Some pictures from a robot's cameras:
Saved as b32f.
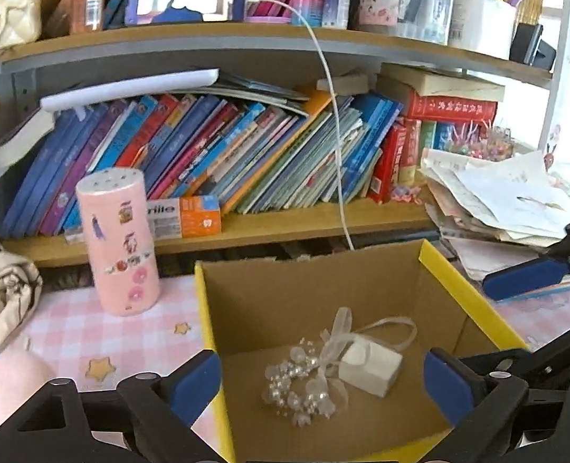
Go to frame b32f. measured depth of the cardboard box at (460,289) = 34.0 centimeters.
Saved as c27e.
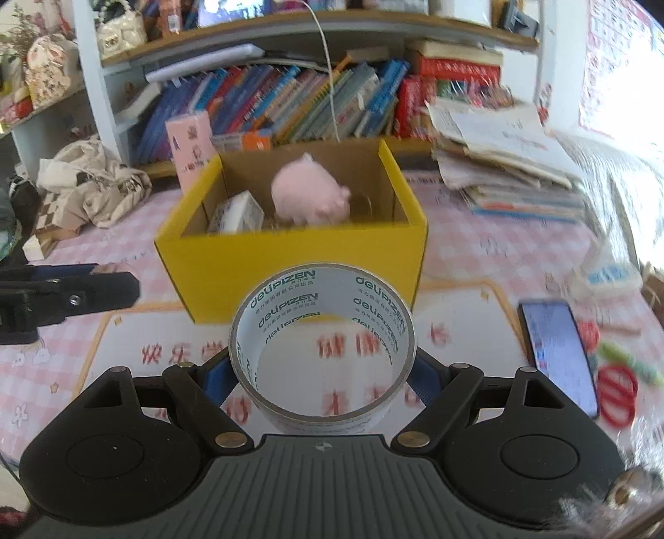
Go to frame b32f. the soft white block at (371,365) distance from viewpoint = 35.9 centimeters.
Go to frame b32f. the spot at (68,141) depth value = 49.5 centimeters.
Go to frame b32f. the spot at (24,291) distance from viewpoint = 42.5 centimeters.
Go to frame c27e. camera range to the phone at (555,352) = 25.2 centimeters.
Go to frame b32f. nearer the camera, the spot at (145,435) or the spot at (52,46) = The spot at (145,435).
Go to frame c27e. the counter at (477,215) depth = 46.6 centimeters.
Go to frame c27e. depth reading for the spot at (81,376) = 27.3 centimeters.
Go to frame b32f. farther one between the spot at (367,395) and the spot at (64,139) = The spot at (64,139).
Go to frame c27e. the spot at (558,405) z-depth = 6.0 centimeters.
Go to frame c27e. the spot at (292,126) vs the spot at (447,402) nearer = The spot at (447,402).
